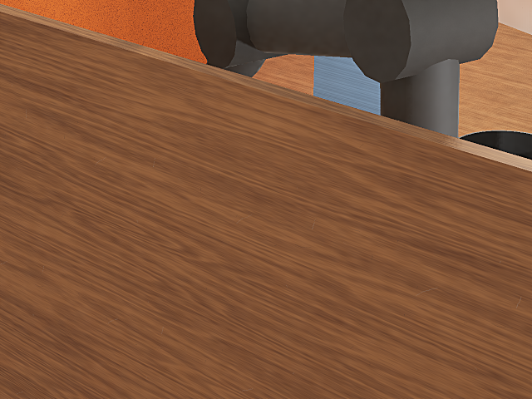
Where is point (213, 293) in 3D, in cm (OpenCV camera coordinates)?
(-5.6, 10.1, 110.3)

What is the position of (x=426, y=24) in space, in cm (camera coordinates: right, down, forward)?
(13.8, -15.0, 88.9)

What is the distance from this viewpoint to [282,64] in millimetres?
4684

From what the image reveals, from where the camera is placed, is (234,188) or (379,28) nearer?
(379,28)

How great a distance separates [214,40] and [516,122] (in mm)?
3093

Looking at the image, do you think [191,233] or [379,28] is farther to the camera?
[191,233]

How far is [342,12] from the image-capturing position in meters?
0.98

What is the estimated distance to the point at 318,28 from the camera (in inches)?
40.14

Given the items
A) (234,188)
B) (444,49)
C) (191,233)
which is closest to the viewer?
(444,49)

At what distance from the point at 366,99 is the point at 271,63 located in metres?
2.17

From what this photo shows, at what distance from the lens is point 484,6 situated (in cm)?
92.1

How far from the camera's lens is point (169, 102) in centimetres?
104.2

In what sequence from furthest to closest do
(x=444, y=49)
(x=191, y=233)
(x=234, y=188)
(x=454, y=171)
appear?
(x=191, y=233) > (x=234, y=188) > (x=444, y=49) > (x=454, y=171)

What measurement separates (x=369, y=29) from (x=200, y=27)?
1.038ft

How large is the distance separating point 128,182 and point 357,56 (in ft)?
1.04

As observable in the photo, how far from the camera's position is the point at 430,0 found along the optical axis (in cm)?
89.4

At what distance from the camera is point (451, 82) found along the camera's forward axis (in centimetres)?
94.1

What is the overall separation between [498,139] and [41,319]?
80.1 cm

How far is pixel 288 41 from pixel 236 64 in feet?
0.34

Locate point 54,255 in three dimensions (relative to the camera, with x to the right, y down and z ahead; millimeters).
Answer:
(-262, 69, 1279)

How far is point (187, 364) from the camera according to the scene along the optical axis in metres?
1.18

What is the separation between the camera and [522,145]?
169.6 centimetres

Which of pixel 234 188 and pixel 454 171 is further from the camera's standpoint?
pixel 234 188
